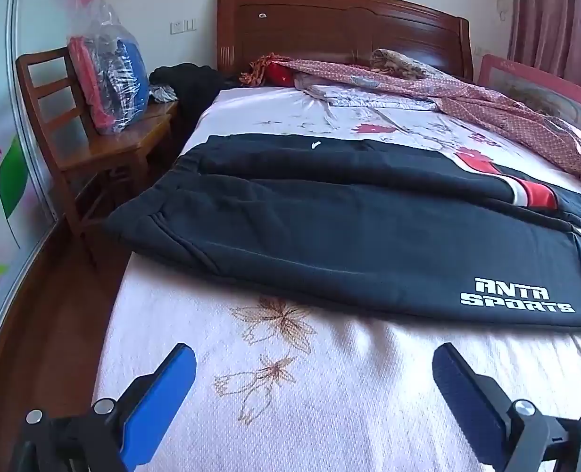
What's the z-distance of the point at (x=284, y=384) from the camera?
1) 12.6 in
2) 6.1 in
2

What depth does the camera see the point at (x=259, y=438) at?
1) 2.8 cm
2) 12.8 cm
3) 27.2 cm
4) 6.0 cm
2

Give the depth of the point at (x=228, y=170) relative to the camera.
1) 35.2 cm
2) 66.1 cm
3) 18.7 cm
1

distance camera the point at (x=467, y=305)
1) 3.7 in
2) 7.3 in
2

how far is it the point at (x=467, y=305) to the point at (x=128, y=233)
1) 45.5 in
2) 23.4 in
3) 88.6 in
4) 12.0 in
4

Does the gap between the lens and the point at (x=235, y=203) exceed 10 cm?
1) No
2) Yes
2

